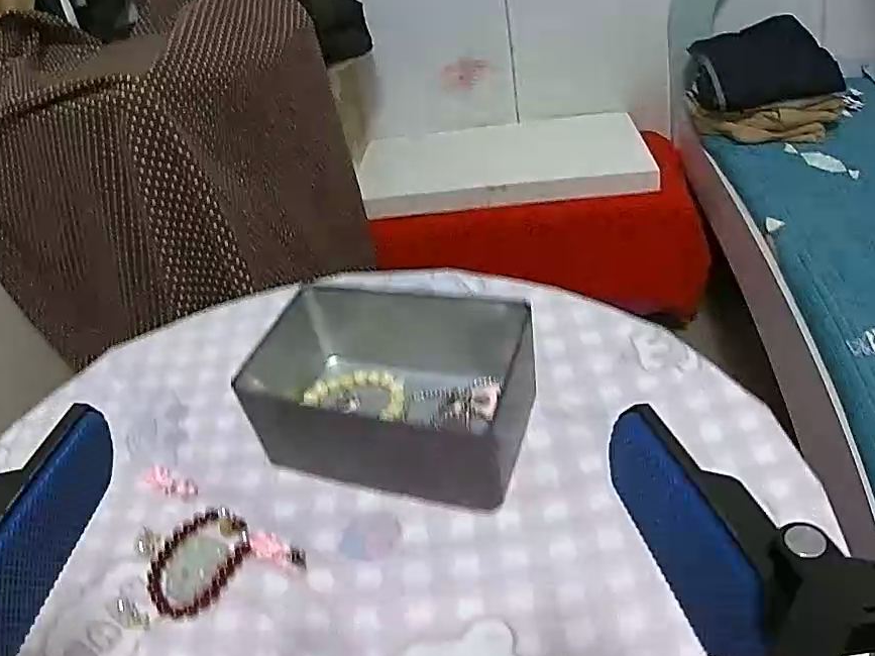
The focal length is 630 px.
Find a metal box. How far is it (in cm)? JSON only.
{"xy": [436, 342], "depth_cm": 37.1}
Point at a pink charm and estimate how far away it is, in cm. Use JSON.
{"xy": [155, 478], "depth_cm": 35.7}
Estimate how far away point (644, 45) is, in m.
1.276
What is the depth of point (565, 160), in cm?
122.6
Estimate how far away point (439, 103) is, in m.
1.454
